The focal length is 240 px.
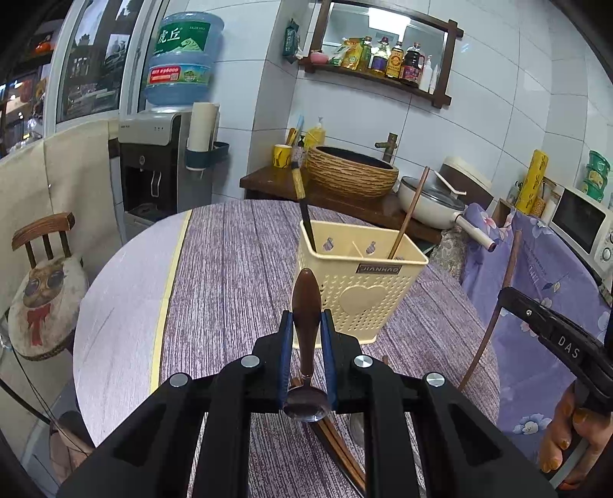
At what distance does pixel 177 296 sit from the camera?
32.0 cm

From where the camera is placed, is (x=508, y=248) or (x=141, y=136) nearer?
(x=141, y=136)

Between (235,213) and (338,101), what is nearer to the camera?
(235,213)

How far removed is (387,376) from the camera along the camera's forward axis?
0.214 ft

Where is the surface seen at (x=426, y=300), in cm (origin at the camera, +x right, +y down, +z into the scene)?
(24.6, 9.0, 43.4)

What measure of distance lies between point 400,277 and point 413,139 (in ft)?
3.51

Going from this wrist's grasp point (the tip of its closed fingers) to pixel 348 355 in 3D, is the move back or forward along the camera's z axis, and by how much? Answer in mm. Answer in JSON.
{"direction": "back", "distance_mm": 50}

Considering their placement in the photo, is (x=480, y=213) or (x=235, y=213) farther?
(x=480, y=213)

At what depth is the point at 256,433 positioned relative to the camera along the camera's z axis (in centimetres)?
19.2

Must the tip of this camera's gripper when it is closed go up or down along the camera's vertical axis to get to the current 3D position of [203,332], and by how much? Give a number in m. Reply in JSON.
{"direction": "down", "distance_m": 0.066}

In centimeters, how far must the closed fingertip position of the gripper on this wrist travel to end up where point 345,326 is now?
17.4

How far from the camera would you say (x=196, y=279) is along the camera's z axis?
14.13 inches

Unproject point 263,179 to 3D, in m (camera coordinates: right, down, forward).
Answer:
(-0.167, -0.301, 0.864)

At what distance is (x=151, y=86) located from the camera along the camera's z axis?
0.51 meters

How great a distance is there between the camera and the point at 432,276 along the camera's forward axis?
521mm

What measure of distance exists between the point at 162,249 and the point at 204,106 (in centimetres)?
48.7

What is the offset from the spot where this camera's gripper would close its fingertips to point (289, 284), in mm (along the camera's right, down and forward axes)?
(-30, 11, 272)

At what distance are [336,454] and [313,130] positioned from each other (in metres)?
1.20

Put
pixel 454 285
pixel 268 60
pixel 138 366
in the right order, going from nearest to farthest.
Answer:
pixel 138 366
pixel 454 285
pixel 268 60

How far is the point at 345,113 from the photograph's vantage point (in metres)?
1.01

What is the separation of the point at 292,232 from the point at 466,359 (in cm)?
45.9

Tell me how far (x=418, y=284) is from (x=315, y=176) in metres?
0.58

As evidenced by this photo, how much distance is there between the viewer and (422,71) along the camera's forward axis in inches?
28.86

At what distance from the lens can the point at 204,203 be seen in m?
0.93

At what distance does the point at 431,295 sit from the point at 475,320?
124 mm

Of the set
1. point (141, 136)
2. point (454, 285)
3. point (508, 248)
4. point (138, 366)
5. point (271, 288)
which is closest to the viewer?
point (138, 366)

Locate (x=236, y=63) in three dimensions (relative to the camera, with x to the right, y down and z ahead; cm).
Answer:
(-27.2, -74.7, 64.7)
